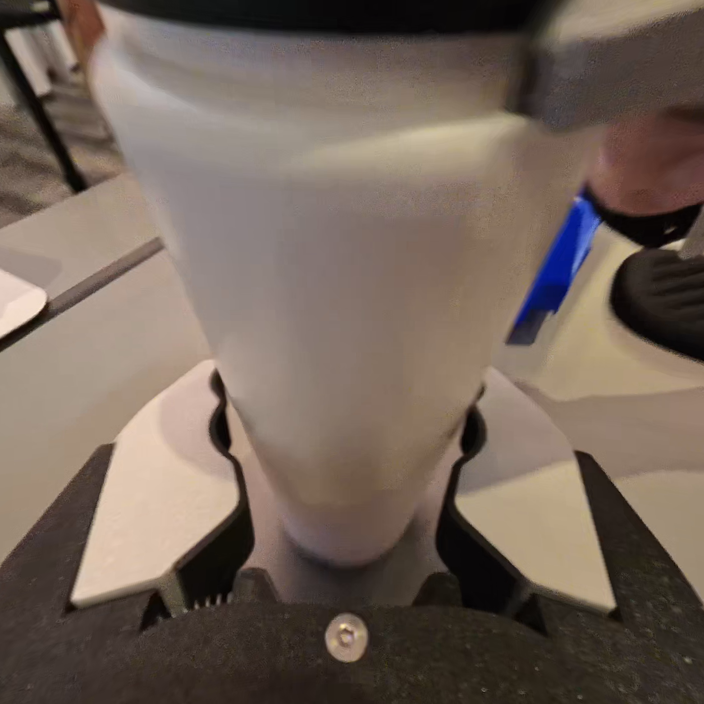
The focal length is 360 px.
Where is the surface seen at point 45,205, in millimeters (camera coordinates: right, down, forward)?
(-1621, -760, 1989)

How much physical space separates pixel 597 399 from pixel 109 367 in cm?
33.7

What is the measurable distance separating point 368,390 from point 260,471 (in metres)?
0.16

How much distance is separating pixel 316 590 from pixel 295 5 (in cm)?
19.3

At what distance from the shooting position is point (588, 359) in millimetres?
266

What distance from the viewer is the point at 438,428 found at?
3.35 inches

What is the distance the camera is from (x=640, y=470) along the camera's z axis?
0.21m

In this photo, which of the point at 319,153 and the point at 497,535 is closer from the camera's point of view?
the point at 319,153

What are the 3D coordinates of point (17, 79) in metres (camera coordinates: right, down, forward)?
(-0.566, -0.455, 0.655)

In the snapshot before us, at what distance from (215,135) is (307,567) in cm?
18.2

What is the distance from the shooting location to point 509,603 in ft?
0.20

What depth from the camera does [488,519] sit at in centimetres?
6.8

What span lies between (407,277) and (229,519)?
0.179ft

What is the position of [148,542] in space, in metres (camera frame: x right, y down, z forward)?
(-0.036, 0.034, 0.062)

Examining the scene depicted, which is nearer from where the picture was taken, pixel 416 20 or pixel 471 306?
pixel 416 20

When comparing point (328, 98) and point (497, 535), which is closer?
point (328, 98)

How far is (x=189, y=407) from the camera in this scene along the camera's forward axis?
9.7cm

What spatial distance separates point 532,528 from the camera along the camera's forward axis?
0.217 ft

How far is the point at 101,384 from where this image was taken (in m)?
0.25

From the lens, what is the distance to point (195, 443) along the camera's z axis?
84 millimetres

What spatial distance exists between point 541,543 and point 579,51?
0.227 feet
